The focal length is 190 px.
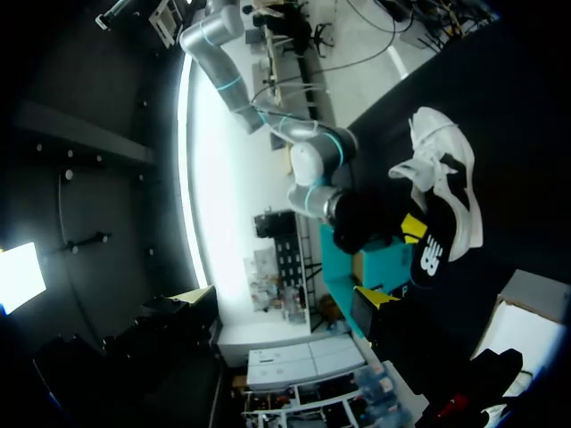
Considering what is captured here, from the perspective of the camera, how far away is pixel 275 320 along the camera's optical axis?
11.624 ft

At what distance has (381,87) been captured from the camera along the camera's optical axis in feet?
4.160

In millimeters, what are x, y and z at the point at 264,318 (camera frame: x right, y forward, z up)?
(-462, 3531, -2076)

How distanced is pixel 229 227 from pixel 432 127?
3.275 m

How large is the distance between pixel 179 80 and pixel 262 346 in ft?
17.130

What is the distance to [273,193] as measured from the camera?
10.451ft

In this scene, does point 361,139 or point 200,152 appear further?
point 200,152

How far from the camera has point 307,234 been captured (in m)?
3.369

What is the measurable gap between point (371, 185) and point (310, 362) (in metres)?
3.021

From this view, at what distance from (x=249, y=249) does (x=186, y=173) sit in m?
1.739

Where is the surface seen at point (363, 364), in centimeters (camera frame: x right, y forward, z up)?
(120.9, 212.7, -228.1)

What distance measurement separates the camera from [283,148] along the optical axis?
2957 millimetres

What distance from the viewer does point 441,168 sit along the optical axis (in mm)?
218

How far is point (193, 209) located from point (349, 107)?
3.022m

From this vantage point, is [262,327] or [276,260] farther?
[262,327]

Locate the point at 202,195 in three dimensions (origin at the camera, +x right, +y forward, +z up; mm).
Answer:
(-1503, 3136, 427)

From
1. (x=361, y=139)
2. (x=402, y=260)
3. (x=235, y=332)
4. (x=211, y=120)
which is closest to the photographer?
(x=402, y=260)

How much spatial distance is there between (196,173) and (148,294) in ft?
7.543

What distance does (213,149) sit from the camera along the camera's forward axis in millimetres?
3039

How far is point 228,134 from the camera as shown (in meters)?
3.023

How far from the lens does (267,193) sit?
318.1cm

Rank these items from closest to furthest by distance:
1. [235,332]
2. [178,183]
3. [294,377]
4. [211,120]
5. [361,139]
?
1. [361,139]
2. [294,377]
3. [178,183]
4. [211,120]
5. [235,332]

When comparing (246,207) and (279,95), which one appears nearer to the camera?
(279,95)
